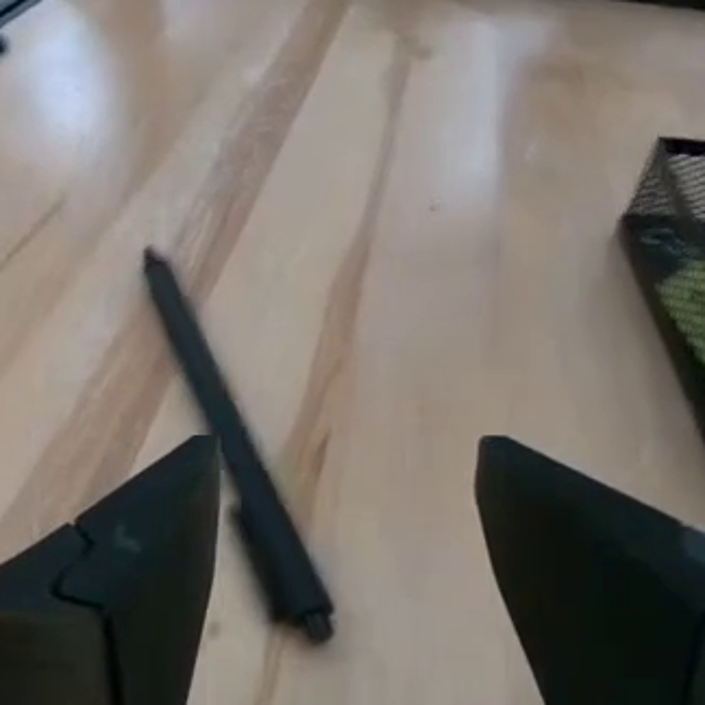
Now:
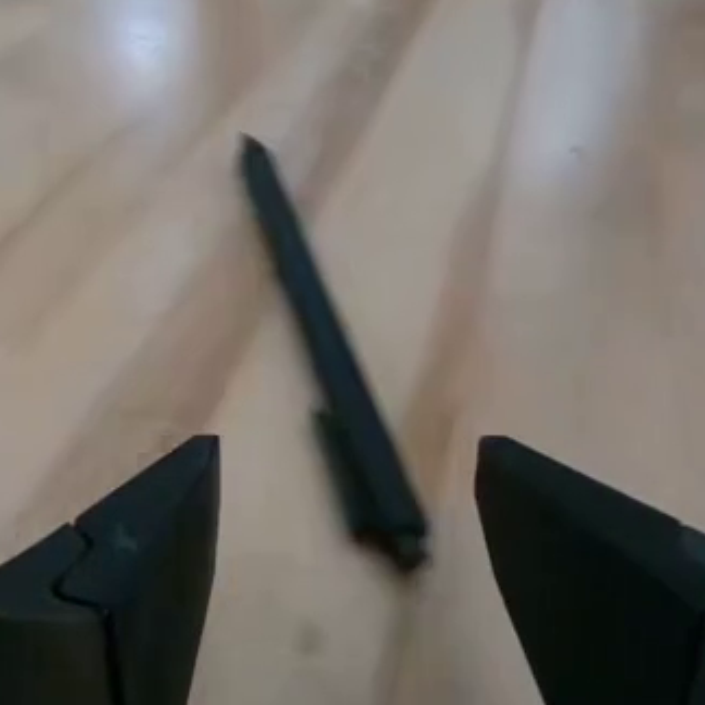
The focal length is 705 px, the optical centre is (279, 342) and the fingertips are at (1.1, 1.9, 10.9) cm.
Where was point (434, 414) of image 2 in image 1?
[308, 461]
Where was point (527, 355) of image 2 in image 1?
[388, 401]
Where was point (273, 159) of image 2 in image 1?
[170, 264]
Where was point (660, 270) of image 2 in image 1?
[500, 311]
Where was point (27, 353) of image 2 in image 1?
out of view
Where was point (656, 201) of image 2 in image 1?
[499, 250]
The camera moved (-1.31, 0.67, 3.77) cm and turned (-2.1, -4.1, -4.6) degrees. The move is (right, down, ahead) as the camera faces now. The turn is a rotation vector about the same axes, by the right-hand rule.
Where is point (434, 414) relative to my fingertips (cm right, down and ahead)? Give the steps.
Same point in image 1: (308, 461)
Lens distortion: small
Without the rotation = (308, 461) rotated by (2.1, 4.1, 4.6) degrees = (350, 439)
Disparity in x = 350 - 434 = -84 px
Pixels from centre = 350 - 279 = 71 px
Depth = (focal length × move right - pixels from centre × move ahead) / disparity = (705 × (-1.31) - 71 × 3.77) / (-84) = (-923.55 - 267.67) / (-84) = -1191.22 / (-84) = 14.2 cm
Right of the camera = (x - centre x) × depth / focal length = (434 - 279) × 14.2 / 705 = 3.1 cm
Down from the camera = (y - centre y) × depth / focal length = (414 - 342) × 14.2 / 705 = 1.5 cm
Offset = (right, down, depth) - fingertips = (3.1, 1.5, 14.2) - (1.1, 1.9, 10.9) = (2.0, -0.4, 3.3) cm
Between the fingers? no
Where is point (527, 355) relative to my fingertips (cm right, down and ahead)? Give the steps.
Same point in image 1: (388, 401)
Lens distortion: small
Without the rotation = (388, 401) rotated by (2.1, 4.1, 4.6) degrees = (436, 386)
Disparity in x = 436 - 527 = -91 px
Pixels from centre = 436 - 279 = 157 px
Depth = (focal length × move right - pixels from centre × move ahead) / disparity = (705 × (-1.31) - 157 × 3.77) / (-91) = (-923.55 - 591.89) / (-91) = -1515.44 / (-91) = 16.7 cm
Right of the camera = (x - centre x) × depth / focal length = (527 - 279) × 16.7 / 705 = 5.9 cm
Down from the camera = (y - centre y) × depth / focal length = (355 - 342) × 16.7 / 705 = 0.3 cm
Offset = (right, down, depth) - fingertips = (5.9, 0.3, 16.7) - (1.1, 1.9, 10.9) = (4.8, -1.6, 5.8) cm
Between the fingers? no
